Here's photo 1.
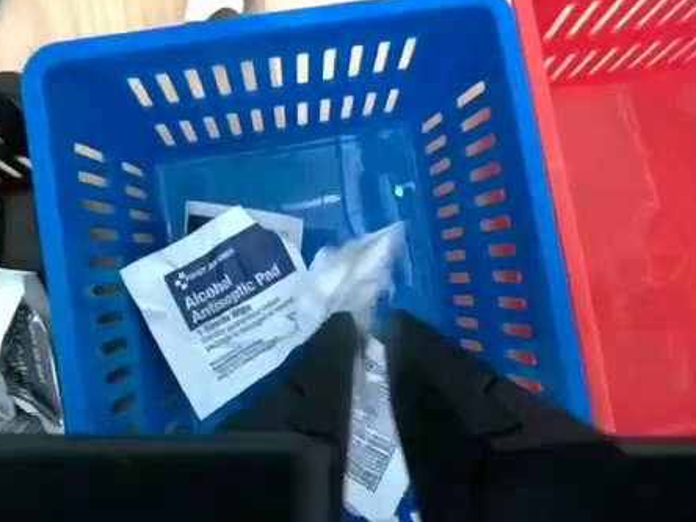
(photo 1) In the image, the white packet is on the left.
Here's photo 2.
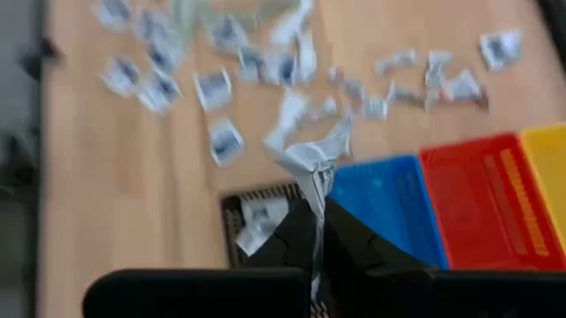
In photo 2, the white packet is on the right.
